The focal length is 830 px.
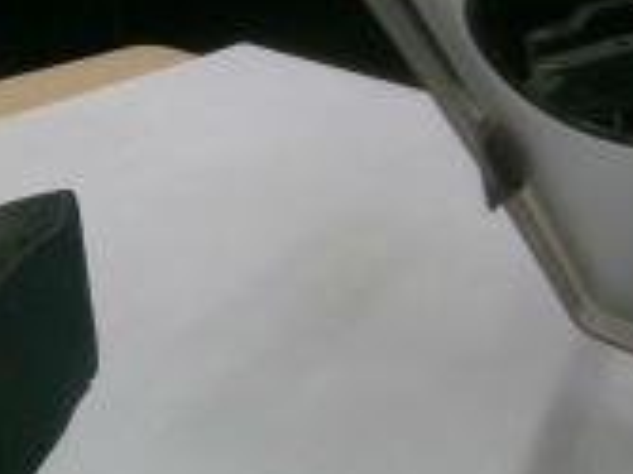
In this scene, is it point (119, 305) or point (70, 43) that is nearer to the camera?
point (119, 305)

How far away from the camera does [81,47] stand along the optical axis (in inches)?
60.60

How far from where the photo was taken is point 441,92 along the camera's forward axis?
0.188 metres

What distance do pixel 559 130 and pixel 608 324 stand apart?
102 mm

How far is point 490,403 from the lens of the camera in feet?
0.967

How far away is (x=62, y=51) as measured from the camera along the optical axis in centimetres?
151.2

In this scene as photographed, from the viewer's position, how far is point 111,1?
151.9 cm

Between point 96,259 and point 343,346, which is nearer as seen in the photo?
point 343,346

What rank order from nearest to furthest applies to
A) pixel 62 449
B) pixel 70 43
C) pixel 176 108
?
pixel 62 449 < pixel 176 108 < pixel 70 43

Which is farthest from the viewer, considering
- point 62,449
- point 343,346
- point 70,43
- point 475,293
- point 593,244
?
point 70,43

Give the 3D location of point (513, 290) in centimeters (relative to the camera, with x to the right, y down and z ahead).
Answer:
(8.8, 2.4, 36.4)

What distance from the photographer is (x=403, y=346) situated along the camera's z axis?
322 mm

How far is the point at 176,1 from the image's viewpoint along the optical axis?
1.627 m

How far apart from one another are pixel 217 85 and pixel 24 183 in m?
0.188

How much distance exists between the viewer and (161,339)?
318 mm

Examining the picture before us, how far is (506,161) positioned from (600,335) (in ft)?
0.275

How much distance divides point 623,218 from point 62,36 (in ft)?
4.742

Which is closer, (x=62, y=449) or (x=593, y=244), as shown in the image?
(x=593, y=244)

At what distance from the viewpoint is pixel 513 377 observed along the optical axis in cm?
30.8

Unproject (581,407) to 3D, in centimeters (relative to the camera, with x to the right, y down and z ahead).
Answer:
(9.7, 6.2, 29.6)

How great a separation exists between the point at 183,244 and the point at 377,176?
0.127 metres

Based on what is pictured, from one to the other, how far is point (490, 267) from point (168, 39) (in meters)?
1.405

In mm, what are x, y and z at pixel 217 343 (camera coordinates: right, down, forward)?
(-36, 39, 318)
